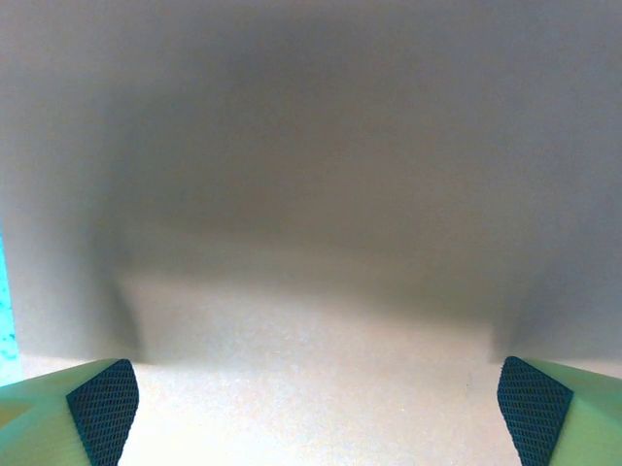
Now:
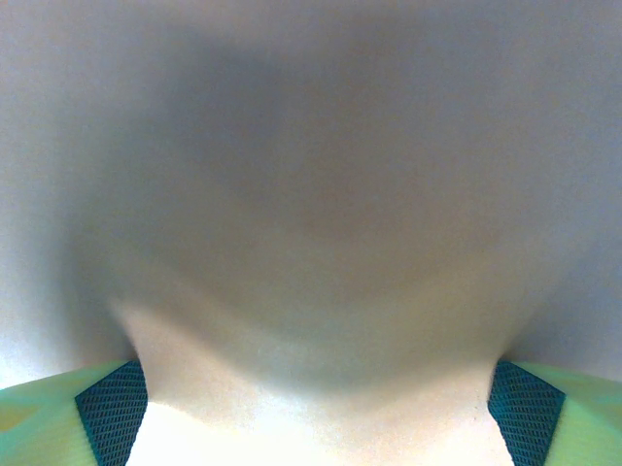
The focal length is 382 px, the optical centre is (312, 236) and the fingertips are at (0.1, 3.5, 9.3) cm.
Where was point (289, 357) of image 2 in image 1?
[293, 330]
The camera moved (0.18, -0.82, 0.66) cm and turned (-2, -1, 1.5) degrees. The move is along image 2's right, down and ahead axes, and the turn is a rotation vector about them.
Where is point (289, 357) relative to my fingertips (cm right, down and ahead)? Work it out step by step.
Same point in image 1: (293, 330)
Lens distortion: small
With the camera's turn undone = (293, 330) rotated by (2, 1, -1.5) degrees = (302, 316)
Disparity in y = 316 - 357 = -41 px
Pixels from centre = 316 - 236 = 80 px
Depth = (focal length * move down - pixels from centre * move ahead) / disparity = (382 * (-0.82) - 80 * 0.66) / (-41) = (-313.24 - 52.8) / (-41) = -366.04 / (-41) = 8.9 cm
Right of the camera = (x - centre x) * depth / focal length = (289 - 312) * 8.9 / 382 = -0.5 cm
Down from the camera = (y - centre y) * depth / focal length = (357 - 236) * 8.9 / 382 = 2.8 cm
Offset = (right, down, depth) - fingertips = (-0.5, 2.8, 8.9) - (0.1, 3.5, 9.3) = (-0.6, -0.7, -0.4) cm
Between the fingers? yes
